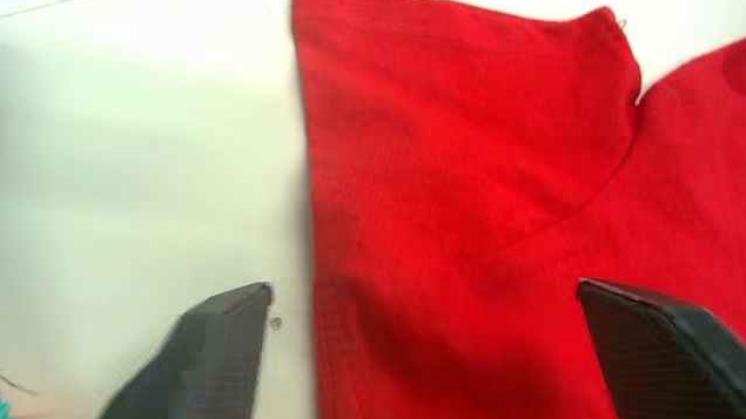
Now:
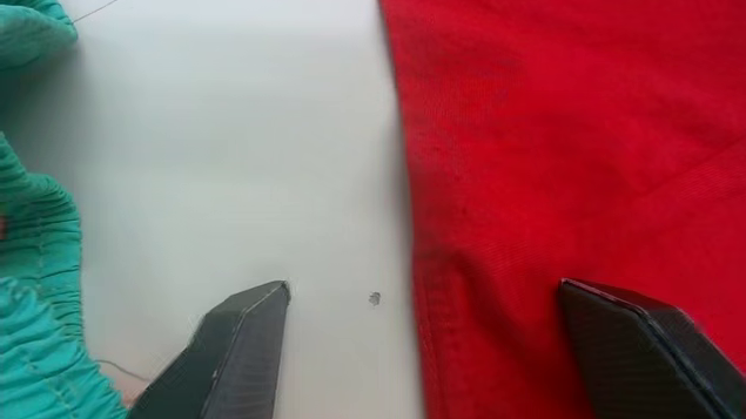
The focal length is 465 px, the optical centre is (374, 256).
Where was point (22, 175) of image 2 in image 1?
out of view
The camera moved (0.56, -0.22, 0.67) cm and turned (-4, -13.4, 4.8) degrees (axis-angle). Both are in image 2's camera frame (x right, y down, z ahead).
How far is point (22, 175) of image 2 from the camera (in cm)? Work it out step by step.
In image 1: out of view, so can't triangulate
Depth by eye ≈ 8.2 cm
